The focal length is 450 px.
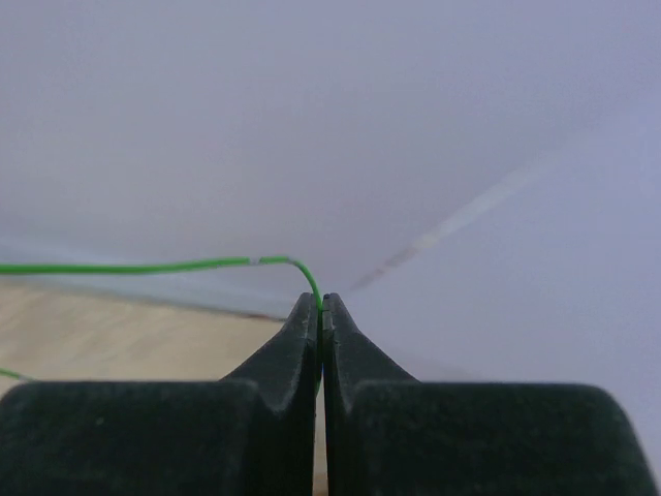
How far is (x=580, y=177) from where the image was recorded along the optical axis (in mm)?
445

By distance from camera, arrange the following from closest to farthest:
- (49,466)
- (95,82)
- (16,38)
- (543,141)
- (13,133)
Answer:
(49,466)
(16,38)
(95,82)
(13,133)
(543,141)

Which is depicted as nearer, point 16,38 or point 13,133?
point 16,38

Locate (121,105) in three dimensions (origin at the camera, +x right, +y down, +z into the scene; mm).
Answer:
(-154, -105, 329)

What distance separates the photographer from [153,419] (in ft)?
0.105

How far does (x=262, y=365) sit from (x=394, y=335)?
1.658 feet

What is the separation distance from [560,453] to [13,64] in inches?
14.44

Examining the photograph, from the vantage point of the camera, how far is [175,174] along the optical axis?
395mm

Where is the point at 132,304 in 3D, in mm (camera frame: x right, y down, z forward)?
(-206, 59, 461)

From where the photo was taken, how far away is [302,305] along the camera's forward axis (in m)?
0.130

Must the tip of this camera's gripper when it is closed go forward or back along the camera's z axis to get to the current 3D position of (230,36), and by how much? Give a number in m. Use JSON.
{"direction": "forward", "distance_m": 0.150}

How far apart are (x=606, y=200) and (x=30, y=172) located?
20.06 inches

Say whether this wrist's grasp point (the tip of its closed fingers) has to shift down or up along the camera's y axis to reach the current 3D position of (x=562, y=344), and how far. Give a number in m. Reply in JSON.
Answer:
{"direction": "down", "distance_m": 0.072}

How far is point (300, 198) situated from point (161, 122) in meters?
0.154

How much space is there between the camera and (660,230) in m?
0.380

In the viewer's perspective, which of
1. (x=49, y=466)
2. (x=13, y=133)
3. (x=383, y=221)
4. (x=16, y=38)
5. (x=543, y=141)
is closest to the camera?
(x=49, y=466)

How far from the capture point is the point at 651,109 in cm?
41.0

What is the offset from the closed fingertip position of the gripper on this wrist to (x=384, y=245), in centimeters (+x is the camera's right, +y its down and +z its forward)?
(7.0, -2.1, 40.4)

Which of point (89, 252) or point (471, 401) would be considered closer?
point (471, 401)

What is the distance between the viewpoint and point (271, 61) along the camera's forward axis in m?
0.320

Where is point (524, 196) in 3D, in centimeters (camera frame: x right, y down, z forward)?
(20.9, -5.5, 48.8)

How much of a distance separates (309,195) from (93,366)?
0.259 meters

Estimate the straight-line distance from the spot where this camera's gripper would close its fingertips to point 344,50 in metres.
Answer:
0.236

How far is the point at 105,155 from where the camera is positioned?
0.364 metres

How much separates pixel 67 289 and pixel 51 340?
0.053 m

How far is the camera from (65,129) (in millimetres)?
337

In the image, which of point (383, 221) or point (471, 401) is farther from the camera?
point (383, 221)
